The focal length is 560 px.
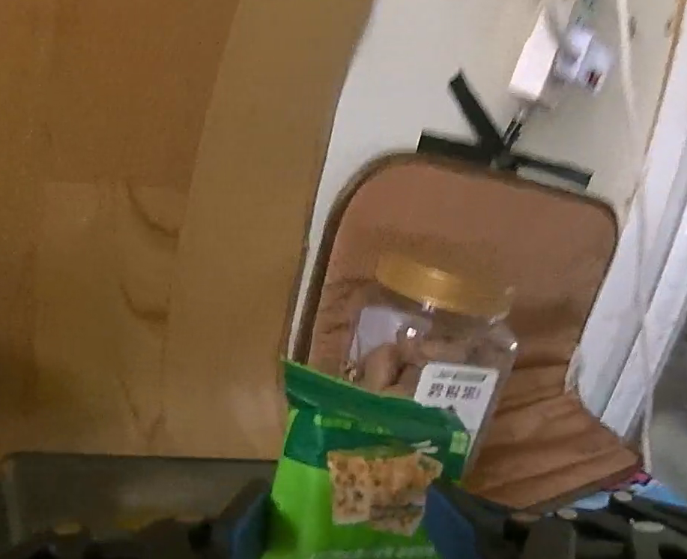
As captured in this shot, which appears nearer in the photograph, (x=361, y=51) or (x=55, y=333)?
(x=55, y=333)

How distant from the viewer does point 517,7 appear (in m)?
0.396

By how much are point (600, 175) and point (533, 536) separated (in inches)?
20.60

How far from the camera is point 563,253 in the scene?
50.6cm

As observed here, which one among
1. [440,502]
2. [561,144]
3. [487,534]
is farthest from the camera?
[561,144]

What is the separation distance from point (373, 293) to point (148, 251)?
144 mm

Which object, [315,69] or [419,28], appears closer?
[315,69]

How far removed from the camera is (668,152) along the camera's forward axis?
0.548 m

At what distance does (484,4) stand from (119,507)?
1.329 feet

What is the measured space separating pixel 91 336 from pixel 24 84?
6.08 inches

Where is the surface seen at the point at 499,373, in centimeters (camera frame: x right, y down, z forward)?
(9.8, 5.8, 33.9)

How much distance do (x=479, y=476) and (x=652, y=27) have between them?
50.9 centimetres

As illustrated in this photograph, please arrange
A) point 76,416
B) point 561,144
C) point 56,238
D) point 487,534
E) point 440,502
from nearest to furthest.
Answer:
point 487,534 → point 440,502 → point 56,238 → point 76,416 → point 561,144

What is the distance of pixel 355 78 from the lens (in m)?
0.351

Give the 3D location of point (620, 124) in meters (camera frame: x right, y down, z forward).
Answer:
(0.287, -0.172, 0.523)

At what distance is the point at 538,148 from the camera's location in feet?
1.519

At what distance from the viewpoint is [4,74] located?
0.234m

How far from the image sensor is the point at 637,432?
60.5 centimetres

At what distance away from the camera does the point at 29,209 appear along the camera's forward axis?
0.268 meters

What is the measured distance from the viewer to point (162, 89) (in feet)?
0.935

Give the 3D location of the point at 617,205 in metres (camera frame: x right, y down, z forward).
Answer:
(0.303, -0.090, 0.568)

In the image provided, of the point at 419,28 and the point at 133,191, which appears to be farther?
the point at 419,28

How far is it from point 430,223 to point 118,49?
244 mm
